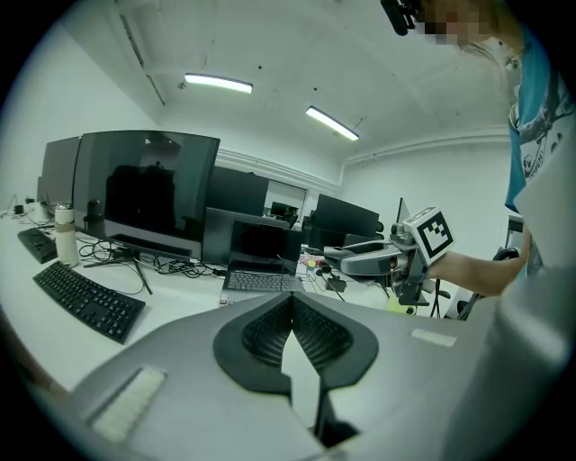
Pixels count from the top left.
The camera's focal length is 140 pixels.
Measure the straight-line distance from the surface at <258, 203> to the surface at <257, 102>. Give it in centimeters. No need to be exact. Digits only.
308

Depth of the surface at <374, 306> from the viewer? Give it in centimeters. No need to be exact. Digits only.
47

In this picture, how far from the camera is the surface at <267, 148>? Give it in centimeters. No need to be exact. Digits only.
288

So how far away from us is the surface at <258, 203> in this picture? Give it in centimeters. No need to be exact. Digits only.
74

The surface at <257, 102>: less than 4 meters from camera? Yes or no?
yes

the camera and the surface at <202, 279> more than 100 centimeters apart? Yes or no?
no

